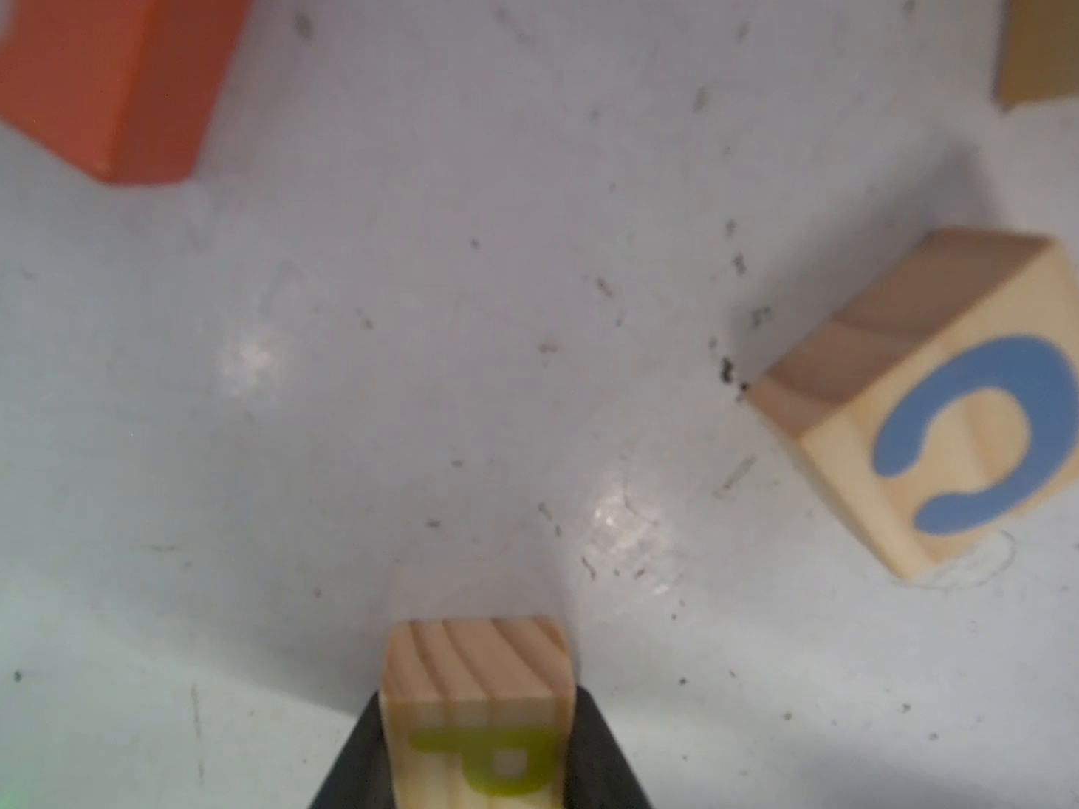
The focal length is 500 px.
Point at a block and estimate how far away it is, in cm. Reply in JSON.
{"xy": [945, 403], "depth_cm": 5.5}
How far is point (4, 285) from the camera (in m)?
0.061
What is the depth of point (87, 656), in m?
0.088
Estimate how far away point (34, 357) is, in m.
0.065
